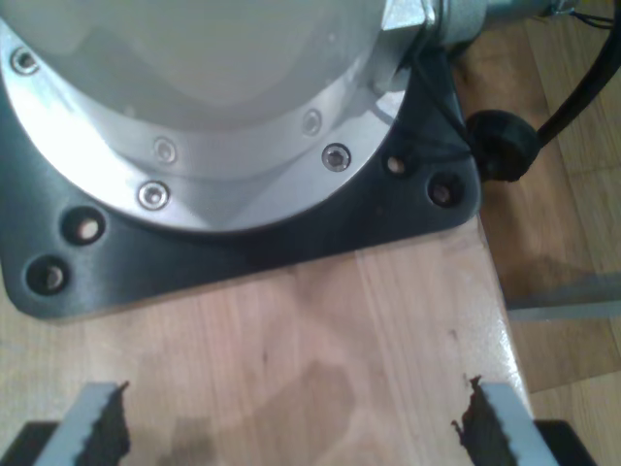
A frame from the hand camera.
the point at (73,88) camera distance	9.5 cm
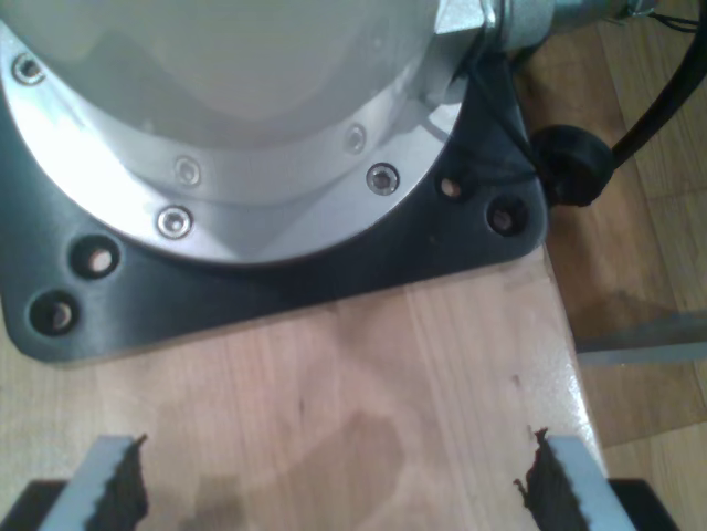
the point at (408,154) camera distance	15.2 cm
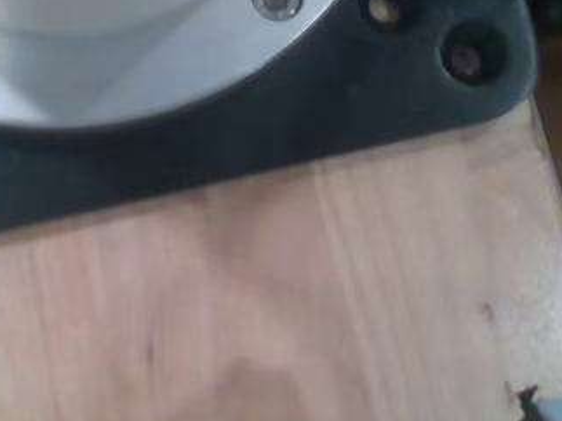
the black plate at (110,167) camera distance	16.7 cm
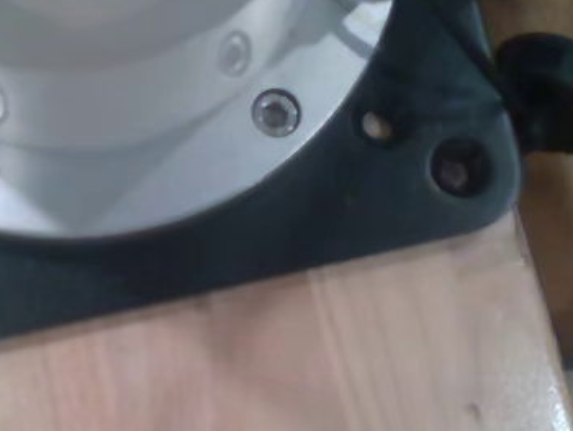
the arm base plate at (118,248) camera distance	16.7 cm
